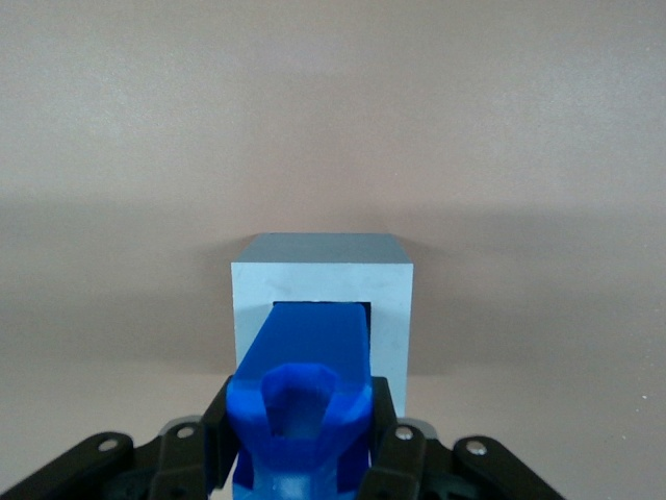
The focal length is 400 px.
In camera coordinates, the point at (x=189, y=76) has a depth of 0.25 m.
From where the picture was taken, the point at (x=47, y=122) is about 0.26 m away.
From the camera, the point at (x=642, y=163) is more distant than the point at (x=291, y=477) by 0.16 m.
